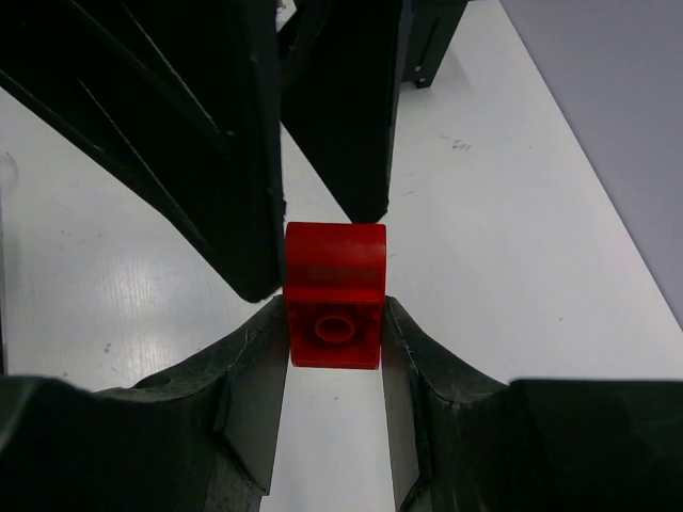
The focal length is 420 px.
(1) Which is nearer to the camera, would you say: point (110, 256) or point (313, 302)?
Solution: Point (313, 302).
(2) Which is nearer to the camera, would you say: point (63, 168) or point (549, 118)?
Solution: Point (63, 168).
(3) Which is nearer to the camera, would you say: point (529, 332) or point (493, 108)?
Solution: Point (529, 332).
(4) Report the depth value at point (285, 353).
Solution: ~13 cm.
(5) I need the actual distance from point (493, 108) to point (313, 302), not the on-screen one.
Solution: ~53 cm.
